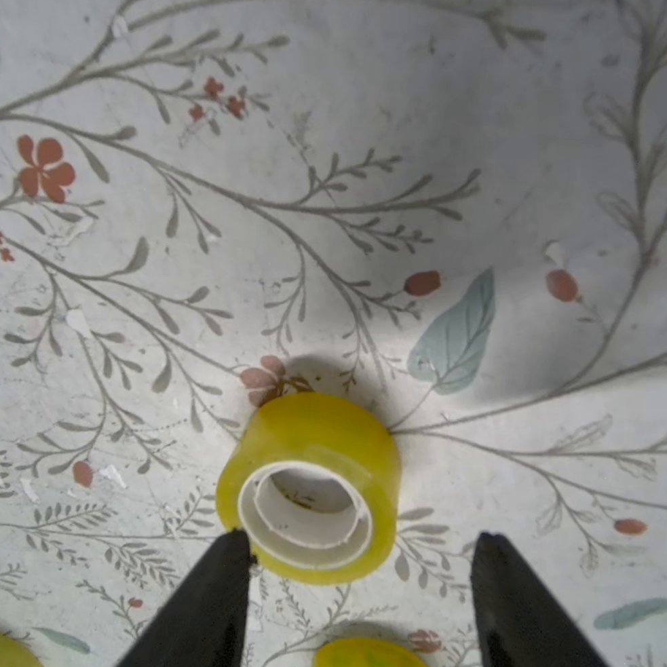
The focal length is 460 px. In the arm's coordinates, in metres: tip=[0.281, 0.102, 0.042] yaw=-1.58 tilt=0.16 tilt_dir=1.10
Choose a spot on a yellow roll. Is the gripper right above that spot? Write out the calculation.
Yellow roll: pixel (319, 511)
Where the gripper would land: (384, 475)
Offset right in the image ≈ -0.022 m
Offset up in the image ≈ -0.029 m
Image right, in the arm's axes = (cos(yaw), sin(yaw)) = (cos(-1.58), sin(-1.58)) = (-0.009, -1.000)
Image up, in the arm's axes = (-sin(yaw), cos(yaw)) = (1.000, -0.009)
Move = offset right × image right + offset up × image up = -0.022 × (-0.009, -1.000) + (-0.029) × (1.000, -0.009) = (-0.029, 0.022) m
Target = tip + move = (0.281, 0.102) + (-0.029, 0.022) = (0.252, 0.124) m
Length of the move = √((-0.029)² + 0.022²) = 0.036 m
Lined up (within 0.02 m)? 0.036 ≥ 0.02, so no
